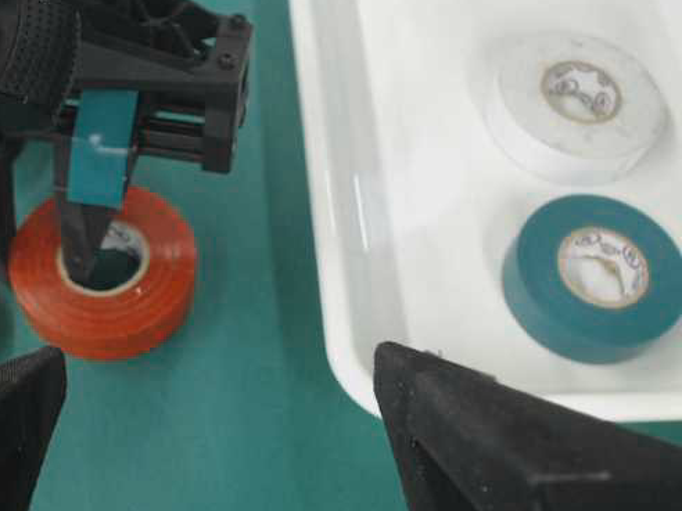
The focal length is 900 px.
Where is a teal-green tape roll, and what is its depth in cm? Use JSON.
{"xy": [591, 269], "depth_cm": 36.9}
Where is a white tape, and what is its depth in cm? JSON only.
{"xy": [575, 114], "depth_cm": 40.5}
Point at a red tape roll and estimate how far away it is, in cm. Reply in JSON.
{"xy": [117, 324], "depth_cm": 32.7}
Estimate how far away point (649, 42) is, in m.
0.441
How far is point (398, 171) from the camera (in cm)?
39.6
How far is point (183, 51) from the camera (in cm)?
25.9
